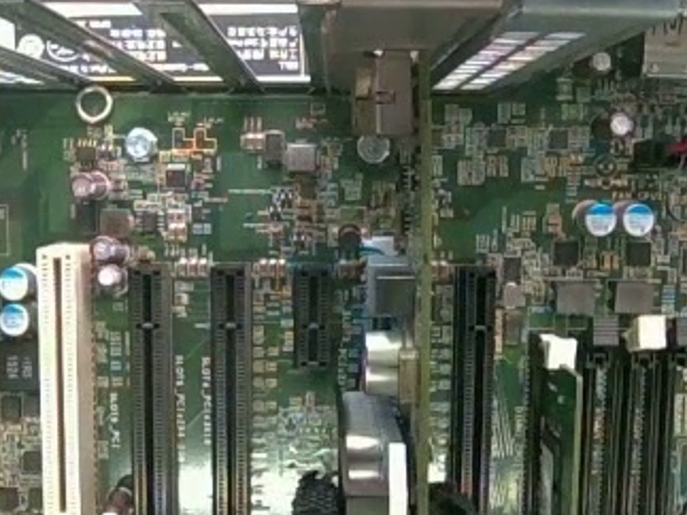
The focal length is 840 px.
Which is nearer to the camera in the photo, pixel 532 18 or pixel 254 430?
pixel 532 18

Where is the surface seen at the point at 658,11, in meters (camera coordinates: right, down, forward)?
(0.039, -0.030, 0.103)

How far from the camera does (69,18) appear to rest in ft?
0.39

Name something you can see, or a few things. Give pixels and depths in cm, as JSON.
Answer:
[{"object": "gpu", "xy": [375, 475], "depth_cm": 14.2}]

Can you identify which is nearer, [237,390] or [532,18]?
[532,18]

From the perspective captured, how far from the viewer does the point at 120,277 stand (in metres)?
0.20

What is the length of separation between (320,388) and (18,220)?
0.09m

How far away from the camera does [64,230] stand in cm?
21.1

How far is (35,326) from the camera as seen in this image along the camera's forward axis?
0.21 m

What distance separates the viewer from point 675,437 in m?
0.22

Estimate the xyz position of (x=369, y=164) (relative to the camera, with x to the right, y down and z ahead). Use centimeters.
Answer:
(0.6, -2.3, 21.2)

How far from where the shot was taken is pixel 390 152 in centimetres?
21.0

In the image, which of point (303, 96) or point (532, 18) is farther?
point (303, 96)

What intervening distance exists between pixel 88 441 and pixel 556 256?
0.13 metres

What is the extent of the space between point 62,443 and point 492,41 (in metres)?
0.15

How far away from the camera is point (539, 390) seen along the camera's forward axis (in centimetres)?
21.2

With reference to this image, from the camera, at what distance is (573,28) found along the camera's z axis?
0.364 feet

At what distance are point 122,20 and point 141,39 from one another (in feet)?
0.06
